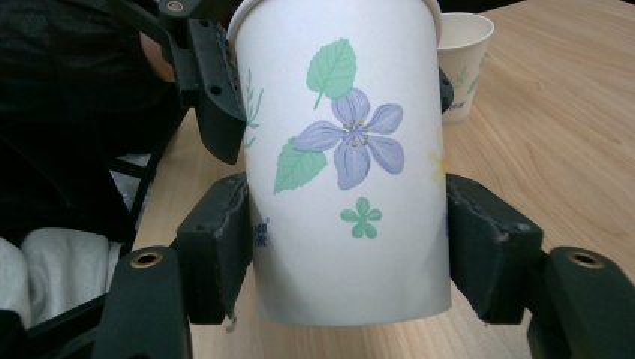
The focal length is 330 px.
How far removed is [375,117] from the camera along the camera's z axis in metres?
0.077

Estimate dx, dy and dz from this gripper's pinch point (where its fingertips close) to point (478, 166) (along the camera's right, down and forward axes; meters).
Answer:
(0.124, -0.017, 0.154)

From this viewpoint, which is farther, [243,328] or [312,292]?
[243,328]

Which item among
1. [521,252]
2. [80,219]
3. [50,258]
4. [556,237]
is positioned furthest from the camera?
[80,219]

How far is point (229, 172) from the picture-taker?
0.330 meters

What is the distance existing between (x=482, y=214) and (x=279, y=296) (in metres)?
0.052

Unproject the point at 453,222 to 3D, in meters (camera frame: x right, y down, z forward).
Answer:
(0.036, 0.011, 0.086)

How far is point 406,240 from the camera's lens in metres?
0.076

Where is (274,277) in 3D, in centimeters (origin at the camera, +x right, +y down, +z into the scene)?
(-1.1, 2.5, 8.2)

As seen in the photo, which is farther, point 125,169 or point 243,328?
point 125,169

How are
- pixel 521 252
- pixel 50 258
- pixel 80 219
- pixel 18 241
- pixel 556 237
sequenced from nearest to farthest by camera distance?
pixel 521 252, pixel 556 237, pixel 50 258, pixel 18 241, pixel 80 219

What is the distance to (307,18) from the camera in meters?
0.078

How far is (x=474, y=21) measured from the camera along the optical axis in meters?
0.285

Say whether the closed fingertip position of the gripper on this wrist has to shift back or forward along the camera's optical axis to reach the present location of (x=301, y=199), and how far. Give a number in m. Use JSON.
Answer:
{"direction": "back", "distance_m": 0.034}

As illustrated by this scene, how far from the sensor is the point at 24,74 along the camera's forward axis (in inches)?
10.08

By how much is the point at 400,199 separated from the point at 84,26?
0.858ft

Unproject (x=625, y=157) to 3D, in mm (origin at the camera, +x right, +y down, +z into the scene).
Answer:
(231, -16, 242)

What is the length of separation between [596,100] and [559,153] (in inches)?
3.37

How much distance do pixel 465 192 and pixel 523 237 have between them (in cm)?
2.2

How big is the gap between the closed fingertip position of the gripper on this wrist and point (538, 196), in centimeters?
19.5

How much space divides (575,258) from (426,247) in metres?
0.029

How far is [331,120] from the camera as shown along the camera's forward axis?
7.7cm

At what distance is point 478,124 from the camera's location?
0.993ft

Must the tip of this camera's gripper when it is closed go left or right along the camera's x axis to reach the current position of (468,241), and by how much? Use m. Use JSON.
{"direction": "right", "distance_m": 0.028}

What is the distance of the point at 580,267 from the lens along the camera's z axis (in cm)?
6.2

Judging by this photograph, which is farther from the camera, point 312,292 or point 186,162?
point 186,162

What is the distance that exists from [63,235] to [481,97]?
1.461 ft
